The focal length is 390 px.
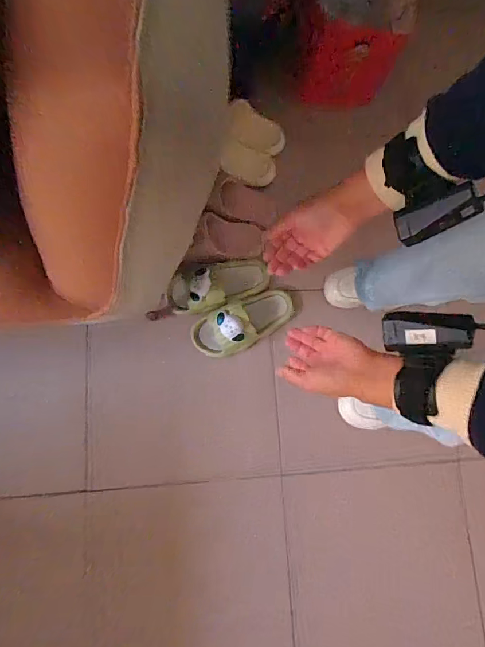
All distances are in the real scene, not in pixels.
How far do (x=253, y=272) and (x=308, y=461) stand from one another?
444 mm

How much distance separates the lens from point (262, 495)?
0.850 m

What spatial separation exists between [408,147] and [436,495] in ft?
2.411

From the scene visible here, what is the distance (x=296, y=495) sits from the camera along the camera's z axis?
2.783 feet

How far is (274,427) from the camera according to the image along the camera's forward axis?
95.1 centimetres

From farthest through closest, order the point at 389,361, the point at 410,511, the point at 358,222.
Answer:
the point at 410,511 > the point at 358,222 > the point at 389,361

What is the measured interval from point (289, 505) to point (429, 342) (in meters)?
0.638

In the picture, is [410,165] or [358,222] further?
[358,222]

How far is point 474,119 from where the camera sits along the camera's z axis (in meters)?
0.311

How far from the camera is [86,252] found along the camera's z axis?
47.2 cm

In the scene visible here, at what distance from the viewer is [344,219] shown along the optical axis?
425 millimetres

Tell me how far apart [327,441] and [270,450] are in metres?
0.135

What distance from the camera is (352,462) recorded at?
34.10 inches

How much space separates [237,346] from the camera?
33.95 inches

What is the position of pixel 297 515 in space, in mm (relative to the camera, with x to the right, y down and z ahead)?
(118, 409, 831)

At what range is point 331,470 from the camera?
86.1 cm

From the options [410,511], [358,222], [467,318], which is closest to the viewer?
[467,318]

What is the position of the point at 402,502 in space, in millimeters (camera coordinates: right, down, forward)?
(334, 372, 813)

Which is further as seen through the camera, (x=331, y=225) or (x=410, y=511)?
(x=410, y=511)

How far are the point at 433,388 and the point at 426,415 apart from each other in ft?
0.079

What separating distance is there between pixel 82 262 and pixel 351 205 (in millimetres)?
321

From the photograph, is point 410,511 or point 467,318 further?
point 410,511

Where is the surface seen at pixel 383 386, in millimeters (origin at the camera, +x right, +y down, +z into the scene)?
(130, 58, 360)
